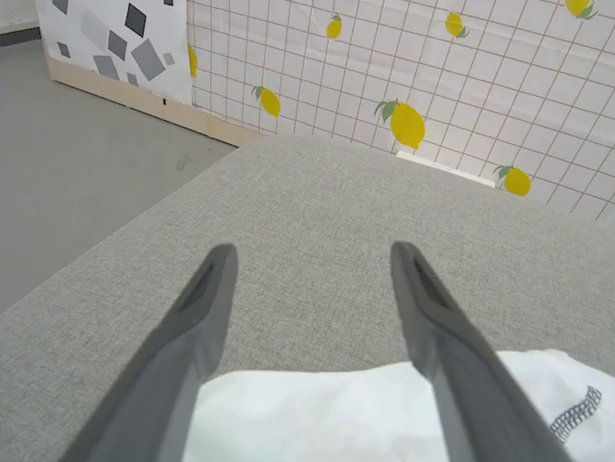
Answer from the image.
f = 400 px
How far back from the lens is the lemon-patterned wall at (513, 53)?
74.4 cm.
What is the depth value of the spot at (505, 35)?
73.3 cm.
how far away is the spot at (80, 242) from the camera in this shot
77.6 cm.
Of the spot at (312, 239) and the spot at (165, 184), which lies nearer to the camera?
The spot at (312, 239).
